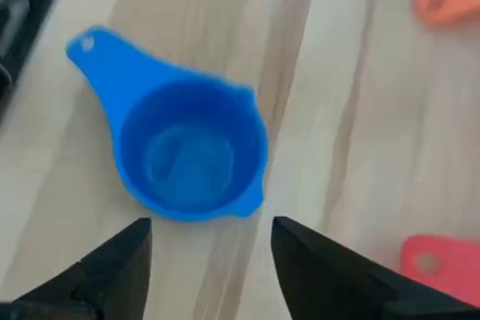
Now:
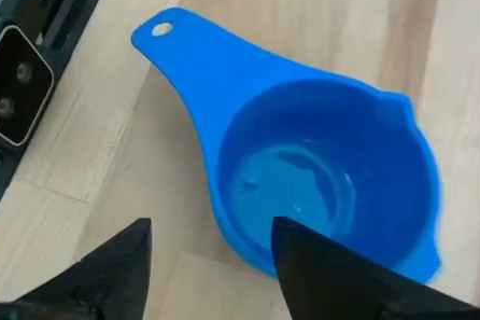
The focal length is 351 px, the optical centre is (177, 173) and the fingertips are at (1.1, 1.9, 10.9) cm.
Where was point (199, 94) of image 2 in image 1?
[110, 93]
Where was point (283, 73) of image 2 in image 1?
[168, 76]
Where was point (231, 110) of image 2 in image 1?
[131, 103]
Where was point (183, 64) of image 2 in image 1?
[101, 71]
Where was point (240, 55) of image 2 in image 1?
[140, 64]
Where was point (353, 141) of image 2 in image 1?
[225, 121]
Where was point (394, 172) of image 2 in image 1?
[247, 141]
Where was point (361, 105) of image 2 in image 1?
[221, 95]
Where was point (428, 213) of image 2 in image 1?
[259, 166]
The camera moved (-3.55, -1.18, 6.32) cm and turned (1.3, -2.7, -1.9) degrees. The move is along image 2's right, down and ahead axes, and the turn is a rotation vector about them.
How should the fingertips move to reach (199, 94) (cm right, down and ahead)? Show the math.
Same point in image 1: (110, 93)
Lens distortion: small
With the camera's turn undone = (110, 93) rotated by (-1.3, 2.7, 1.9) degrees = (130, 100)
Parallax in x = 130 - 199 = -69 px
Pixels from centre = 130 - 177 = -47 px
Depth = (focal length * move right - pixels from centre * move ahead) / parallax = (351 * (-3.55) - (-47) * 6.32) / (-69) = (-1246.05 - (-297.04)) / (-69) = -949.01 / (-69) = 13.8 cm
Right of the camera = (x - centre x) * depth / focal length = (199 - 177) * 13.8 / 351 = 0.9 cm
Down from the camera = (y - centre y) * depth / focal length = (94 - 173) * 13.8 / 351 = -3.1 cm
Offset = (right, down, depth) - fingertips = (0.9, -3.1, 13.8) - (1.1, 1.9, 10.9) = (-0.2, -5.0, 2.9) cm
If I closed now, would that point be between the fingertips? no
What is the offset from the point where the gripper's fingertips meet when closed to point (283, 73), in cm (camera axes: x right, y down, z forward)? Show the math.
Same point in image 1: (168, 76)
Lens distortion: small
With the camera's turn undone = (168, 76) rotated by (-1.3, 2.7, 1.9) degrees = (188, 85)
Parallax in x = 188 - 283 = -95 px
Pixels from centre = 188 - 177 = 11 px
Depth = (focal length * move right - pixels from centre * move ahead) / parallax = (351 * (-3.55) - 11 * 6.32) / (-95) = (-1246.05 - 69.52) / (-95) = -1315.57 / (-95) = 13.8 cm
Right of the camera = (x - centre x) * depth / focal length = (283 - 177) * 13.8 / 351 = 4.2 cm
Down from the camera = (y - centre y) * depth / focal length = (73 - 173) * 13.8 / 351 = -3.9 cm
Offset = (right, down, depth) - fingertips = (4.2, -3.9, 13.8) - (1.1, 1.9, 10.9) = (3.1, -5.8, 2.9) cm
If I closed now, would that point be between the fingertips? no
